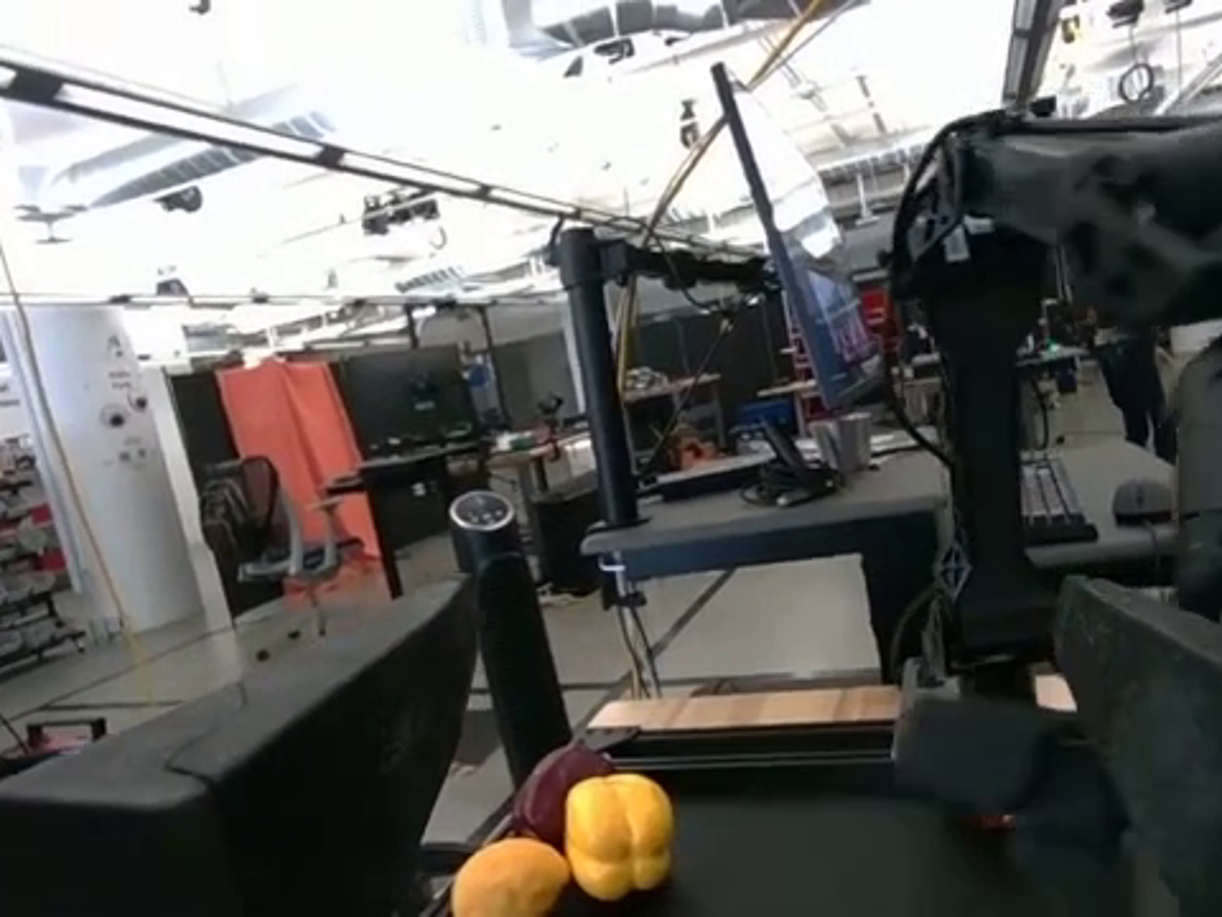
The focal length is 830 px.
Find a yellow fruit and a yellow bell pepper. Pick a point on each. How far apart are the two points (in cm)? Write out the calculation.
Yellow fruit: at (512, 880), depth ≈ 53.2 cm
Yellow bell pepper: at (619, 811), depth ≈ 54.4 cm
Difference across the image ≈ 7.9 cm
Depth difference = 54.4 − 53.2 = 1.2 cm
Total distance = √(difference across the image² + depth difference²) = √(7.9² + 1.2²) = 8.0 cm
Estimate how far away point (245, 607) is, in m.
4.837
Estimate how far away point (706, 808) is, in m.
0.644
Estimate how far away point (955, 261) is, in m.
0.466
